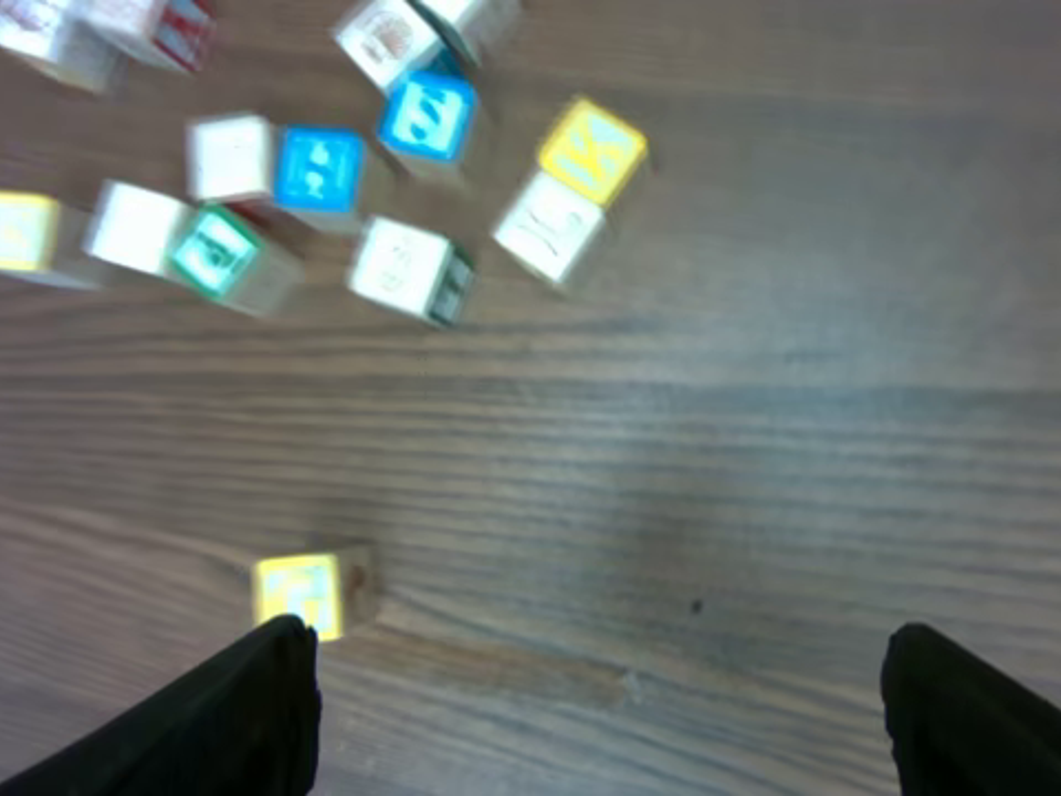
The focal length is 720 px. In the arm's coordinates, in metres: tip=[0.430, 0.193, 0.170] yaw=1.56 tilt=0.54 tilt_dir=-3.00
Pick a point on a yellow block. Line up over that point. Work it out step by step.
Yellow block: at (595, 147)
Going straight down, the gripper lands at: (661, 535)
Error right in the picture: about -0.021 m
Error up in the picture: about 0.138 m
Picture right, in the arm's axes = (cos(yaw), sin(yaw)) = (cos(1.56), sin(1.56)) = (0.011, 1.000)
Picture up, in the arm's axes = (-sin(yaw), cos(yaw)) = (-1.000, 0.011)
Move = error right * picture right + error up * picture up = -0.021 * (0.011, 1.000) + 0.138 * (-1.000, 0.011) = (-0.138, -0.019) m
Goal = tip + move = (0.430, 0.193) + (-0.138, -0.019) = (0.292, 0.174) m
Length of the move = sqrt((-0.138)^2 + (-0.019)^2) = 0.139 m
Lined up to begin with (within 0.02 m)? 0.139 >= 0.02, so no
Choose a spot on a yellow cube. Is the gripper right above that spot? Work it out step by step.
Yellow cube: at (317, 587)
Going straight down, the gripper lands at: (661, 535)
Error right in the picture: about -0.119 m
Error up in the picture: about -0.017 m
Picture right, in the arm's axes = (cos(yaw), sin(yaw)) = (cos(1.56), sin(1.56)) = (0.011, 1.000)
Picture up, in the arm's axes = (-sin(yaw), cos(yaw)) = (-1.000, 0.011)
Move = error right * picture right + error up * picture up = -0.119 * (0.011, 1.000) + (-0.017) * (-1.000, 0.011) = (0.016, -0.119) m
Goal = tip + move = (0.430, 0.193) + (0.016, -0.119) = (0.446, 0.074) m
Length of the move = sqrt(0.016^2 + (-0.119)^2) = 0.120 m
Lined up (within 0.02 m)? 0.120 >= 0.02, so no
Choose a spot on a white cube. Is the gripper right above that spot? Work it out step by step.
White cube: at (410, 275)
Going straight down, the gripper lands at: (661, 535)
Error right in the picture: about -0.089 m
Error up in the picture: about 0.094 m
Picture right, in the arm's axes = (cos(yaw), sin(yaw)) = (cos(1.56), sin(1.56)) = (0.011, 1.000)
Picture up, in the arm's axes = (-sin(yaw), cos(yaw)) = (-1.000, 0.011)
Move = error right * picture right + error up * picture up = -0.089 * (0.011, 1.000) + 0.094 * (-1.000, 0.011) = (-0.095, -0.088) m
Goal = tip + move = (0.430, 0.193) + (-0.095, -0.088) = (0.335, 0.105) m
Length of the move = sqrt((-0.095)^2 + (-0.088)^2) = 0.129 m
Lined up (within 0.02 m)? 0.129 >= 0.02, so no
